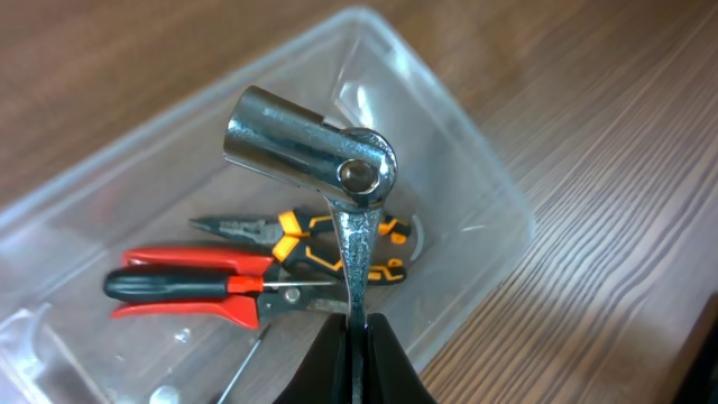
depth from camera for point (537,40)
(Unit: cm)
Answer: 38.1 cm
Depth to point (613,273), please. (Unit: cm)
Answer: 35.4 cm
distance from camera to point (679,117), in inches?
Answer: 16.4 in
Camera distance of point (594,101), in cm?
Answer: 38.7 cm
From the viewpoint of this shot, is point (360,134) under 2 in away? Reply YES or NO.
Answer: NO
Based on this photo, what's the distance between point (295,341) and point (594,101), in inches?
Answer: 15.1 in
